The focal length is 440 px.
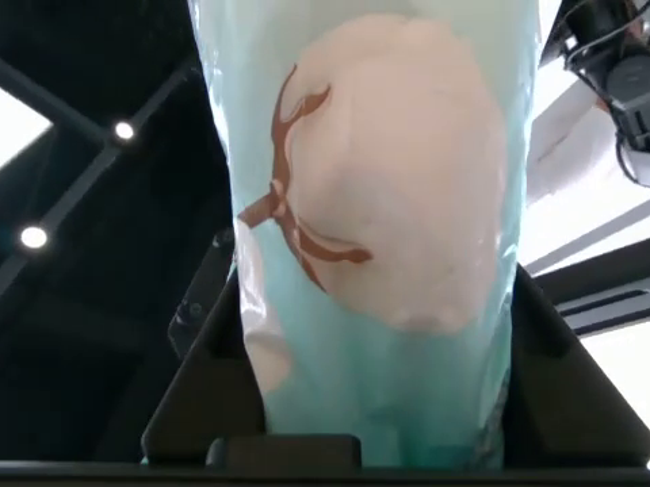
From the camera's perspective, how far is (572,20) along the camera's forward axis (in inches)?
17.01

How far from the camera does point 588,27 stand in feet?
1.40

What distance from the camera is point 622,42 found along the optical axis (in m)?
0.43

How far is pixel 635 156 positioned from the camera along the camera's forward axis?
1.669ft

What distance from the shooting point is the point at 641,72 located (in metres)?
0.44

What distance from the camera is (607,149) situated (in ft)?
1.84

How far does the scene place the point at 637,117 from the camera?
0.48 m

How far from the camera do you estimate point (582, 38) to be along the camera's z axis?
436 millimetres

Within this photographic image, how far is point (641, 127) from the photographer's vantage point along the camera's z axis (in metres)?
0.48
